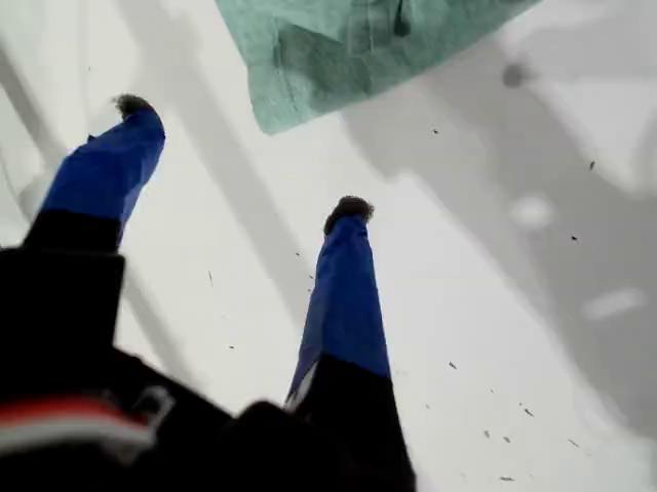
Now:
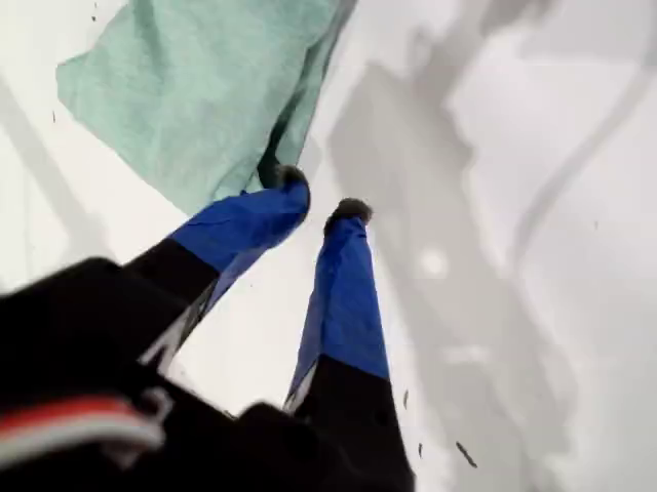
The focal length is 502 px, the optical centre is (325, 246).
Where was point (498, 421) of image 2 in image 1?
out of view
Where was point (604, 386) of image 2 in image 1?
out of view
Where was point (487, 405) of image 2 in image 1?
out of view
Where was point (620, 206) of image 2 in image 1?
out of view
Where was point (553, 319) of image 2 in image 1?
out of view
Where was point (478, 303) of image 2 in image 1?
out of view
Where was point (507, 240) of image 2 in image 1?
out of view
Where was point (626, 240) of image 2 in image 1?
out of view
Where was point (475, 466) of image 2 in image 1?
out of view
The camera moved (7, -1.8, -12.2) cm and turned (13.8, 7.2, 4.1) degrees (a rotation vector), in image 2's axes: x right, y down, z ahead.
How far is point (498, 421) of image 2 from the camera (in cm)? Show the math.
Match in image 1: out of view, so can't triangulate
Depth ≈ 27.6 cm
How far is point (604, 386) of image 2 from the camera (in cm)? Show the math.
Match in image 1: out of view, so can't triangulate
Depth ≈ 24.7 cm
